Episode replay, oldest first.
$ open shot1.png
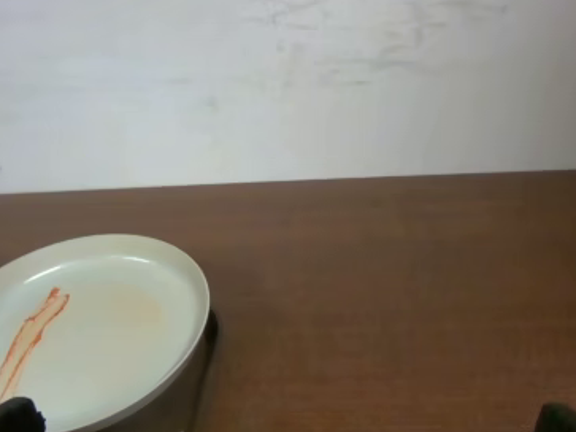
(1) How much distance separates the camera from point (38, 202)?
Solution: Point (38, 202) is at a depth of 608 mm.
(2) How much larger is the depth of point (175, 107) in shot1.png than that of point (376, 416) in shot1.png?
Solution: The range offset of point (175, 107) in shot1.png beyond point (376, 416) in shot1.png is 277 mm.
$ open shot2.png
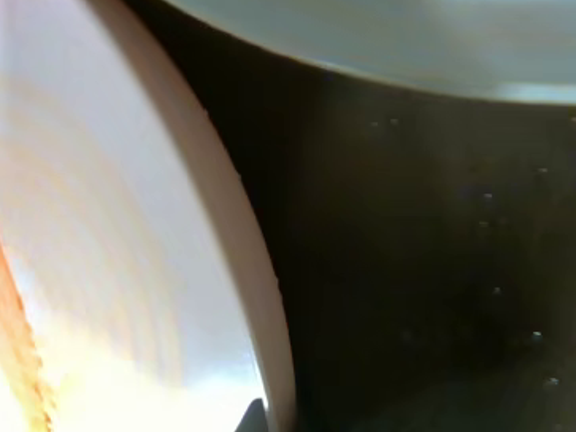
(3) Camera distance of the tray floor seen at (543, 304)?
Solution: The tray floor seen at (543, 304) has a depth from the camera of 73 mm.
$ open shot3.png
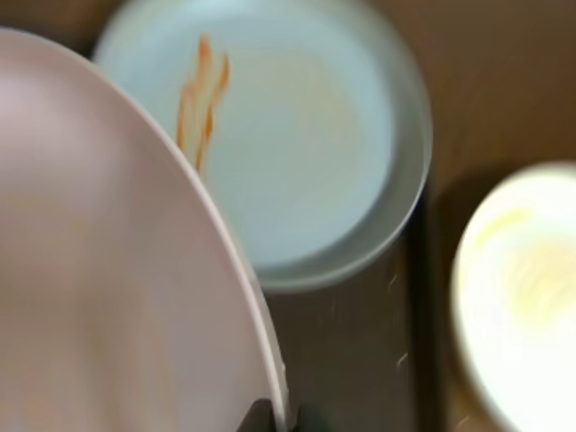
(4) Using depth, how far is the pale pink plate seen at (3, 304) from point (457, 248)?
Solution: Measured point to point, the pale pink plate seen at (3, 304) and point (457, 248) are 239 mm apart.
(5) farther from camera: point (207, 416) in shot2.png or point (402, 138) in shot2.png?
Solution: Between point (402, 138) in shot2.png and point (207, 416) in shot2.png, the one that lies farther from the camera is point (207, 416) in shot2.png.
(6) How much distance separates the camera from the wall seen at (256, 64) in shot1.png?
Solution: The camera sees the wall seen at (256, 64) in shot1.png at a depth of 553 mm.
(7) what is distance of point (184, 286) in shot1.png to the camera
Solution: From the lens, point (184, 286) in shot1.png is about 397 mm away.
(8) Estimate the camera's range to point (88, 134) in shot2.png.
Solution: By my estimate, point (88, 134) in shot2.png is 105 mm from the camera.
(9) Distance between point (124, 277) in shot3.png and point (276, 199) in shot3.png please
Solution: The distance of point (124, 277) in shot3.png from point (276, 199) in shot3.png is about 186 mm.
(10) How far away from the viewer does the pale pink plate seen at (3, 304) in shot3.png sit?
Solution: The distance between the lens and the pale pink plate seen at (3, 304) in shot3.png is 129 mm.
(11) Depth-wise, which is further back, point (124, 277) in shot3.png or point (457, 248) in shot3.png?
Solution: Of the pair point (124, 277) in shot3.png and point (457, 248) in shot3.png, the one farther out is point (457, 248) in shot3.png.
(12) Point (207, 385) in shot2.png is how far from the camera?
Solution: The distance from the camera to point (207, 385) in shot2.png is 105 mm.
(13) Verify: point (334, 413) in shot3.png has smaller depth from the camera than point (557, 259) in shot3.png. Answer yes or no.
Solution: yes
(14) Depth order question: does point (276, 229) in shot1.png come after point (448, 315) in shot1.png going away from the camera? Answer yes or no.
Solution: yes
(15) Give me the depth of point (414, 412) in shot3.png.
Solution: Along the camera's viewing axis, point (414, 412) in shot3.png is 270 mm out.
